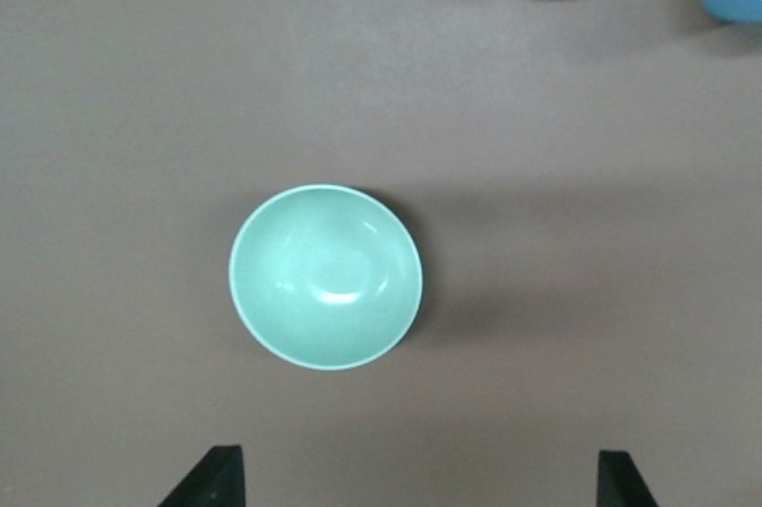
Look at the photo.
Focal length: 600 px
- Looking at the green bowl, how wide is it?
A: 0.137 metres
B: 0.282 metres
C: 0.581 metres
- A
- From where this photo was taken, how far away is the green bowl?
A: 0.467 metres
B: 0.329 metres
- A
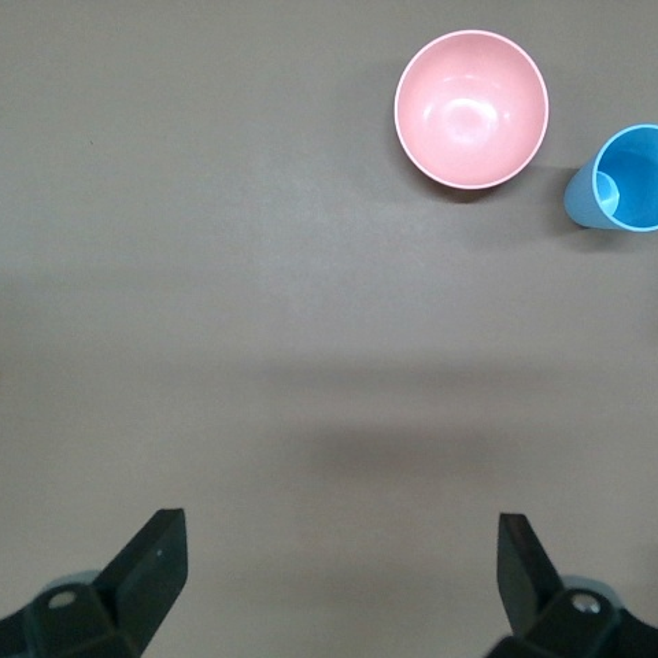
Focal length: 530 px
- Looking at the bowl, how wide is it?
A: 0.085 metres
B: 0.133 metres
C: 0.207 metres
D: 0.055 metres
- B
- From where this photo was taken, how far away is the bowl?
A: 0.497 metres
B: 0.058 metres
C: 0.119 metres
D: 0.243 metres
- A
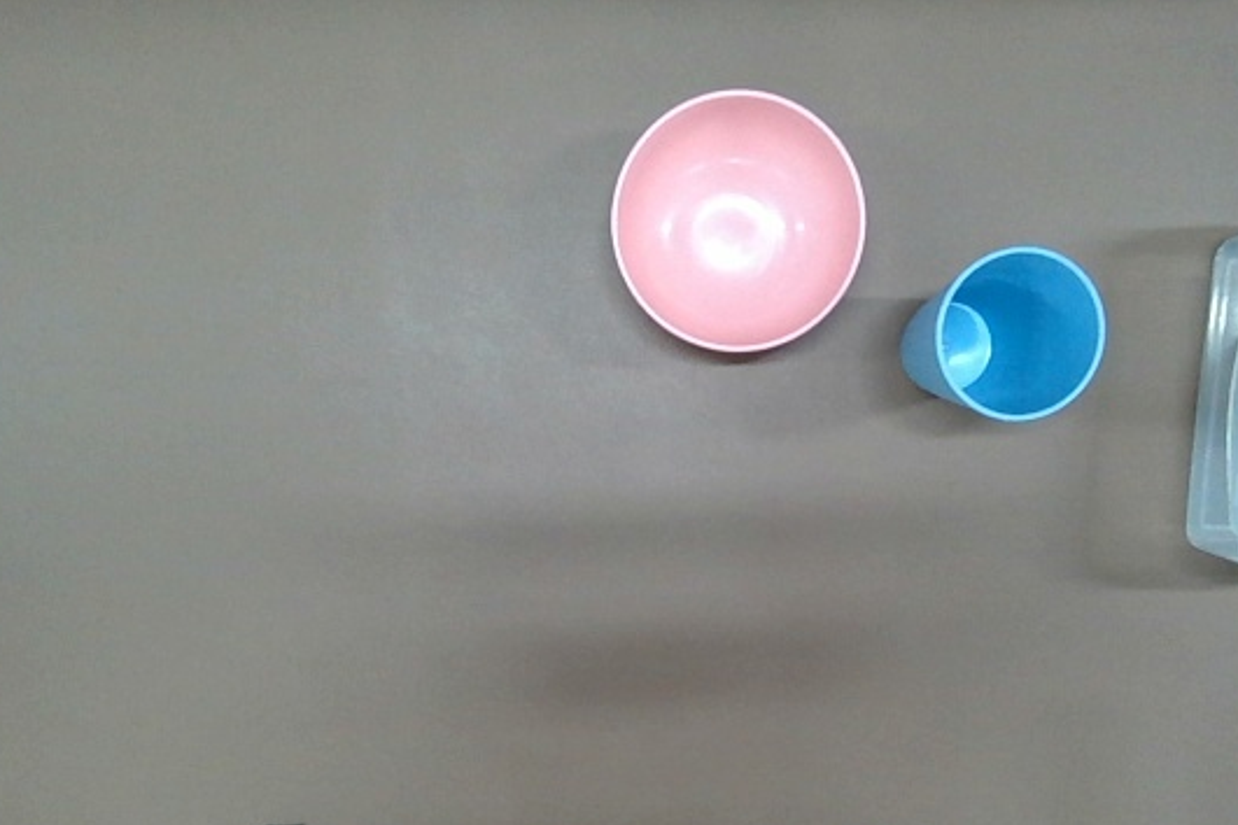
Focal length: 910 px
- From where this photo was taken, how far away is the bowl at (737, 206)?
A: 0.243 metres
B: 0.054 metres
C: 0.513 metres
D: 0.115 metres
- C
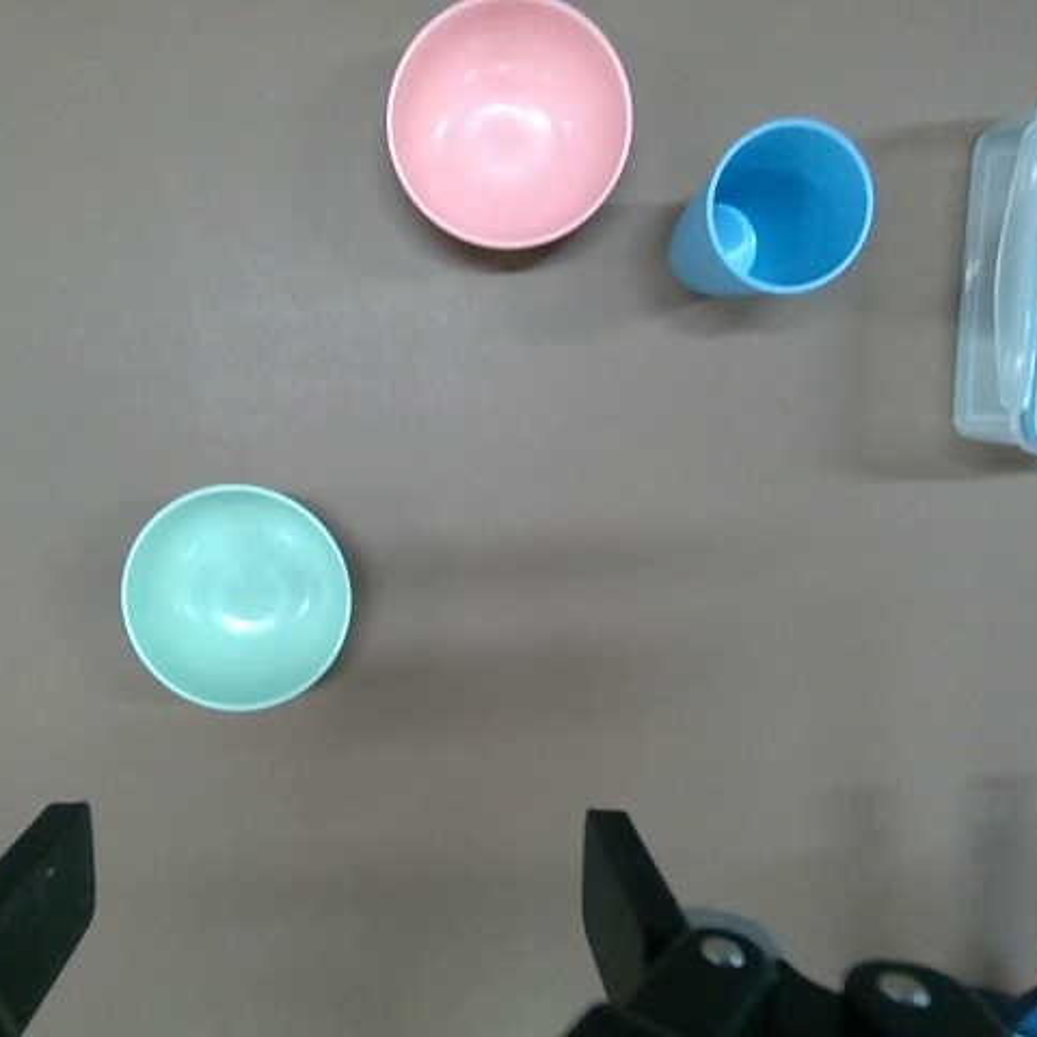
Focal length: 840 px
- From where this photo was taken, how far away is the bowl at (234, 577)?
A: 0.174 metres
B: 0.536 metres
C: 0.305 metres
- B
